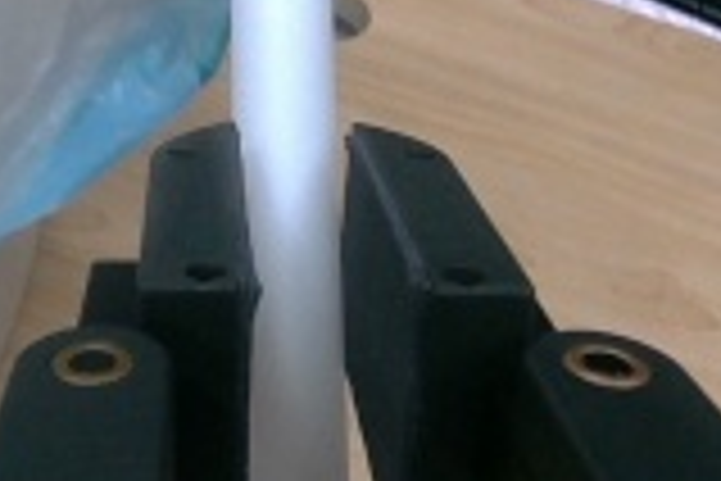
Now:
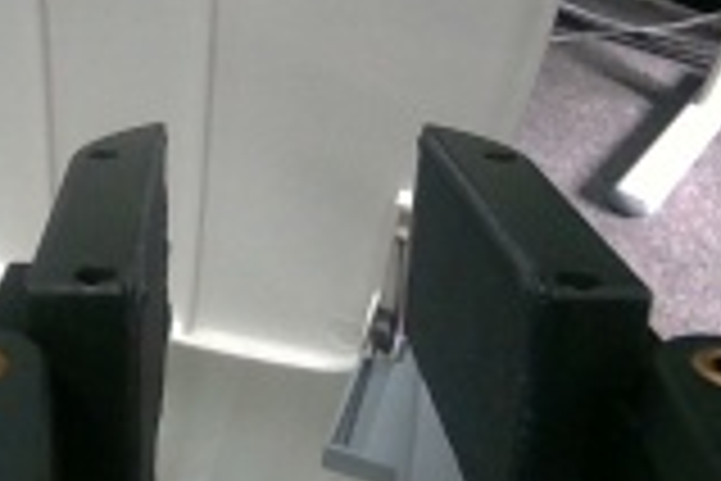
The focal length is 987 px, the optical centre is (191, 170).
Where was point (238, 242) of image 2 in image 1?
out of view
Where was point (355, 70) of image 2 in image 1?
out of view
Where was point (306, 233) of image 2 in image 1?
out of view
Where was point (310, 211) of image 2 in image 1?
out of view
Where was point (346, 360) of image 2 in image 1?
out of view
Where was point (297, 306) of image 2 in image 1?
out of view
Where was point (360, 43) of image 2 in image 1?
out of view
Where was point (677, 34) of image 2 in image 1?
out of view
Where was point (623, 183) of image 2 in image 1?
out of view
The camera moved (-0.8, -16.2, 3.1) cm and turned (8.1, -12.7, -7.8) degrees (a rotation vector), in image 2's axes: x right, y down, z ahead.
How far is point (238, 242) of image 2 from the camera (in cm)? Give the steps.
Match in image 1: out of view, so can't triangulate
Estimated depth ≈ 18.6 cm
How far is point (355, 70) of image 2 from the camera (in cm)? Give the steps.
Match in image 1: out of view, so can't triangulate
Estimated depth ≈ 15.2 cm
